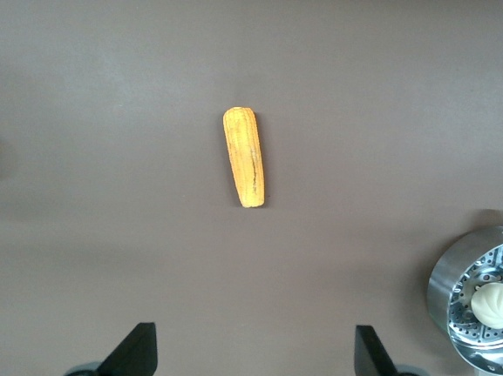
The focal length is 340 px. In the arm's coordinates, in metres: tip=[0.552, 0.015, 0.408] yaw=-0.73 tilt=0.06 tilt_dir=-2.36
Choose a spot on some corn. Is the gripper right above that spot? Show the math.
Corn: pixel (239, 119)
Where the gripper would land: (272, 203)
Gap right in the image ≈ -0.046 m
Gap up in the image ≈ 0.134 m
Image right, in the arm's axes = (cos(yaw), sin(yaw)) = (cos(-0.73), sin(-0.73)) = (0.745, -0.667)
Image up, in the arm's axes = (-sin(yaw), cos(yaw)) = (0.667, 0.745)
Move = gap right · image right + gap up · image up = -0.046 · (0.745, -0.667) + 0.134 · (0.667, 0.745) = (0.055, 0.131) m
Goal = tip + move = (0.552, 0.015) + (0.055, 0.131) = (0.607, 0.146) m
Distance to move = √(0.055² + 0.131²) = 0.142 m
Lined up (within 0.02 m)? 0.142 ≥ 0.02, so no
